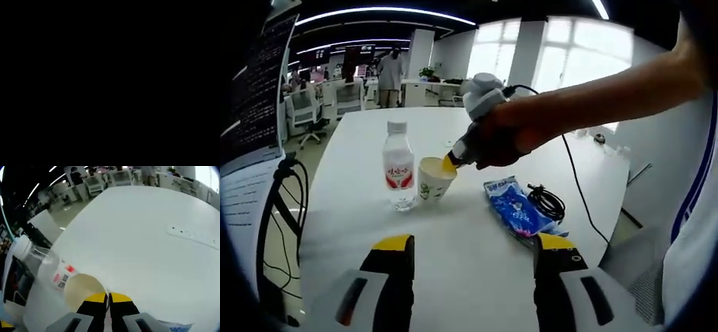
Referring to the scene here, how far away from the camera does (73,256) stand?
26.5 centimetres

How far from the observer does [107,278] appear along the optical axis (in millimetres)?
196

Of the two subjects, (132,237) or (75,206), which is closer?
(132,237)

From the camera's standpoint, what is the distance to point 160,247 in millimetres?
208

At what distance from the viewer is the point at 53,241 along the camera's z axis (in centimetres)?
140.7

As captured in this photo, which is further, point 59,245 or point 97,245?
point 59,245

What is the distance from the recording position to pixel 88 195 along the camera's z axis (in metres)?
2.62

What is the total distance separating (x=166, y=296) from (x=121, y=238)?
0.668 feet

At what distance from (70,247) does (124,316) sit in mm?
299

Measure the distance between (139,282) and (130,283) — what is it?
20 mm

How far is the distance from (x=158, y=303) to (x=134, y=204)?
412 mm

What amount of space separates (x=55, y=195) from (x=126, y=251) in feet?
15.81

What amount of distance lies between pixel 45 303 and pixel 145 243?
0.36 metres

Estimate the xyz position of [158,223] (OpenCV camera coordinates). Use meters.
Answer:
(0.174, -0.092, 0.262)

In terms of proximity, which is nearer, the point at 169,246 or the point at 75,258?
the point at 169,246

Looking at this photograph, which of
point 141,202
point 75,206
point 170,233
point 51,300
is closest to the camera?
point 51,300

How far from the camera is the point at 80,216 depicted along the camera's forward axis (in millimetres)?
431

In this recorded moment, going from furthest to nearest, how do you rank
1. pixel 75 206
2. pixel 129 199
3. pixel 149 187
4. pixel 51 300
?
1. pixel 75 206
2. pixel 149 187
3. pixel 129 199
4. pixel 51 300

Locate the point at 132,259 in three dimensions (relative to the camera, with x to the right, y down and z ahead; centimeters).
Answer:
(5.6, 2.7, 21.0)

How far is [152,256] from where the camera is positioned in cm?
20.0

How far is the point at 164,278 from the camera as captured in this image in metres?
0.16

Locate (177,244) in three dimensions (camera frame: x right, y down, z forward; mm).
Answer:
(200, -14, 195)

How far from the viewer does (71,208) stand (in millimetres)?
2731
